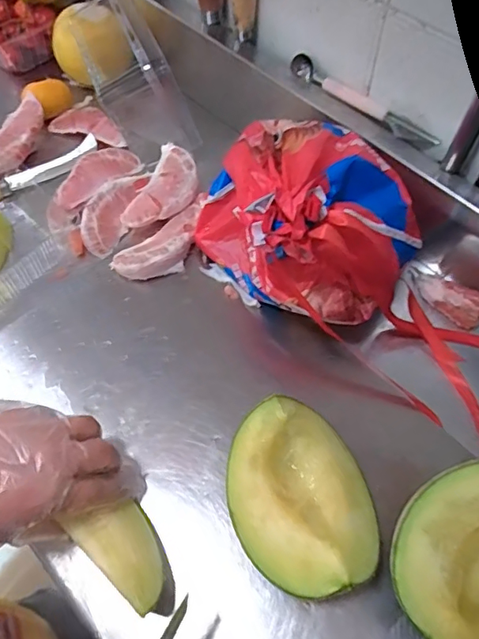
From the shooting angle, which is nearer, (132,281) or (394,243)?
(394,243)

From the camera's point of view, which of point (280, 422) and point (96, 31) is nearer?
point (280, 422)

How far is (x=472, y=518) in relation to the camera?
327 millimetres

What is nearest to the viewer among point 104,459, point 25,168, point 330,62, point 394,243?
point 104,459

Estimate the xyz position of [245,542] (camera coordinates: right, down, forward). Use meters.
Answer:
(0.004, 0.157, 0.356)

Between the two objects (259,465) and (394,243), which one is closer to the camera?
(259,465)

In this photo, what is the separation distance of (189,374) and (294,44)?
1.092 ft

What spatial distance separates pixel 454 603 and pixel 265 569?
119 millimetres

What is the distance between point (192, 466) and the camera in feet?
1.349

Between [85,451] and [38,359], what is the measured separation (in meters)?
0.157

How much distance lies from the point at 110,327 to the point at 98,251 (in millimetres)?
91

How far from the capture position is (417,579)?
31.6 centimetres

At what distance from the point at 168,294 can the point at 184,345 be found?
0.059 meters

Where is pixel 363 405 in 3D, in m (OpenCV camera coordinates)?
(0.108, 0.075, 0.441)

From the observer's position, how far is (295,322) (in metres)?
0.482

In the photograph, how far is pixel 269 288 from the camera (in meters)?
0.447

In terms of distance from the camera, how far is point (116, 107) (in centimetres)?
59.5

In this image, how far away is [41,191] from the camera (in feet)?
1.870

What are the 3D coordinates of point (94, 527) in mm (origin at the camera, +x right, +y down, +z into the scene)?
(-101, 145, 353)

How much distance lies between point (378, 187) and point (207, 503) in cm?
28.7

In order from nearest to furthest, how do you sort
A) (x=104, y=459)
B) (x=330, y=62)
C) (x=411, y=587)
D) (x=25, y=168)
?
(x=411, y=587)
(x=104, y=459)
(x=330, y=62)
(x=25, y=168)

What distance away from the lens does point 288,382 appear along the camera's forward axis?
0.454 meters

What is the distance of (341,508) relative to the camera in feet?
1.137
